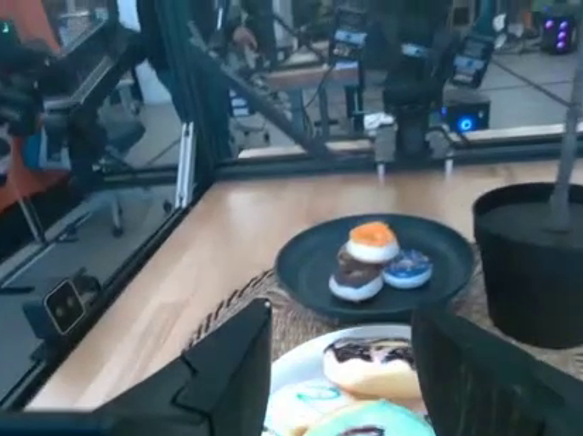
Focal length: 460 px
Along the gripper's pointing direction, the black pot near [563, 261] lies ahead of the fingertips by 19 cm.
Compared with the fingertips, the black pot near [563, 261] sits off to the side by 17 cm right.
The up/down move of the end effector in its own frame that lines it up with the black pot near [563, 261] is 6 cm down.
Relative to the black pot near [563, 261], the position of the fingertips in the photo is lower.
